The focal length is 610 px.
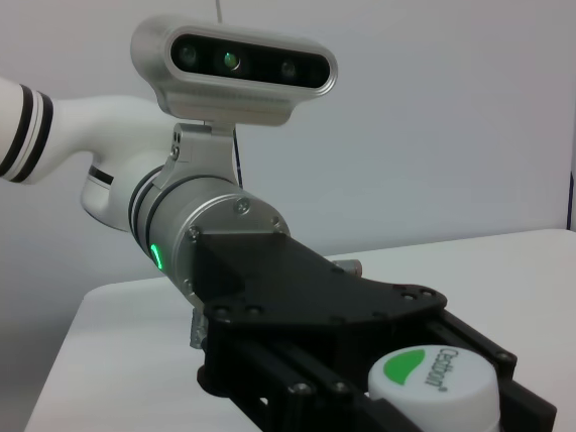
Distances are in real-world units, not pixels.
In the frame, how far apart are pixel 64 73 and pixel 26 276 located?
0.804ft

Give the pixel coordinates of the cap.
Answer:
(439, 382)

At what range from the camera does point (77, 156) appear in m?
0.683

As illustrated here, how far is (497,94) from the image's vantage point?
717mm

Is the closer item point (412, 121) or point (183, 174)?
point (183, 174)

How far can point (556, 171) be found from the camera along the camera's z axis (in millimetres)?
756

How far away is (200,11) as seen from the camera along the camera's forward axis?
0.653 metres

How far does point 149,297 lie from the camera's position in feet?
2.269

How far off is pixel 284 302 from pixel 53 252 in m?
0.592

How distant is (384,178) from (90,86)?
1.160 ft

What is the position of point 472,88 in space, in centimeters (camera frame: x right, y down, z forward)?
(21.3, -14.7, 71.2)

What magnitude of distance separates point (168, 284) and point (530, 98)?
47.5 cm

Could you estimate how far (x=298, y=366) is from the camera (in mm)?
170

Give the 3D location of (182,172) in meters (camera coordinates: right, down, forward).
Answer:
(-0.050, -0.021, 0.287)

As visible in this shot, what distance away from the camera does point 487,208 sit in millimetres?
770

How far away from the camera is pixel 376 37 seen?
26.83 inches

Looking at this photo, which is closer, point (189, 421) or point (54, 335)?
point (189, 421)

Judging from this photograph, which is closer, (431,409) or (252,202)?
(431,409)
